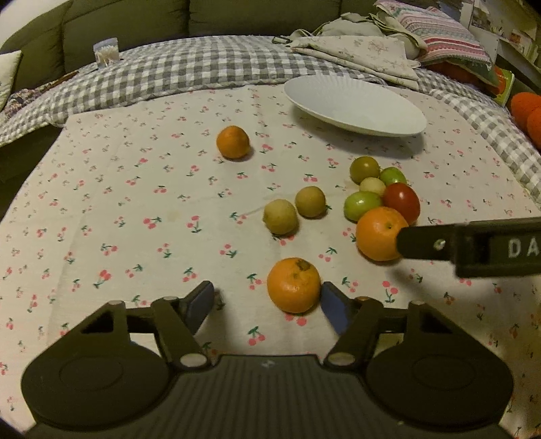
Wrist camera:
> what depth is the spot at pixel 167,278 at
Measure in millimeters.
It's roughly 177 mm from the lens.
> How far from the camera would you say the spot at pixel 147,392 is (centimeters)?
Roughly 4.4 cm.
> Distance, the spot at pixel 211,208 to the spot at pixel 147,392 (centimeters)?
Roughly 18.6 cm.
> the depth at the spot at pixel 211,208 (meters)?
It's about 0.221 m away.
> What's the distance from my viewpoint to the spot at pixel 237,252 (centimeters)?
Its depth is about 19.1 cm.
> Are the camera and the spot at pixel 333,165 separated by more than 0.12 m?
Yes
